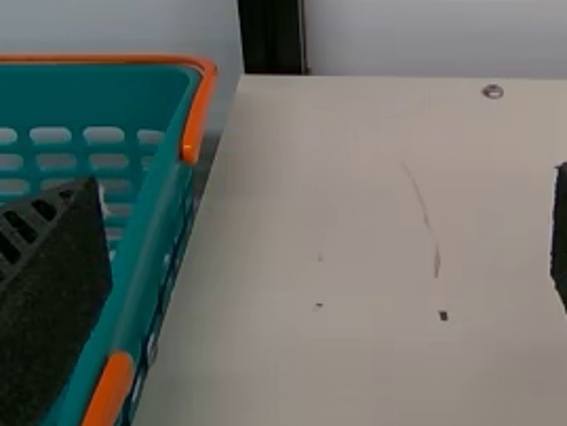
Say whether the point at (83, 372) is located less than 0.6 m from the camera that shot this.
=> Yes
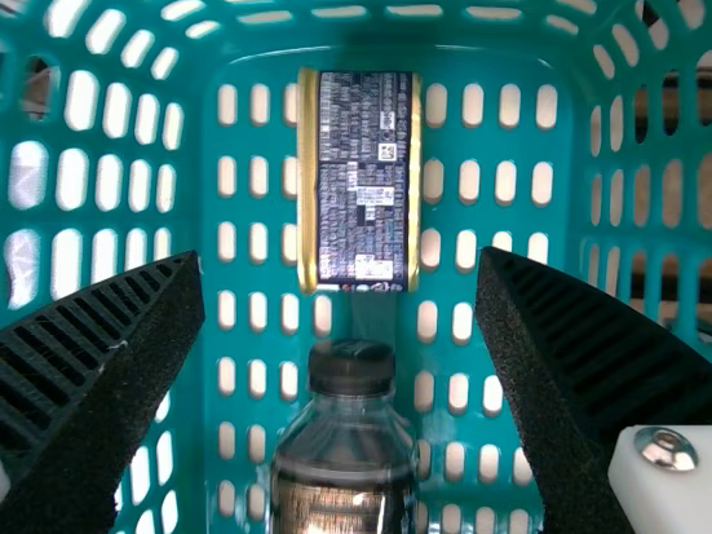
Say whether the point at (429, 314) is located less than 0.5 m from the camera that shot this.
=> Yes
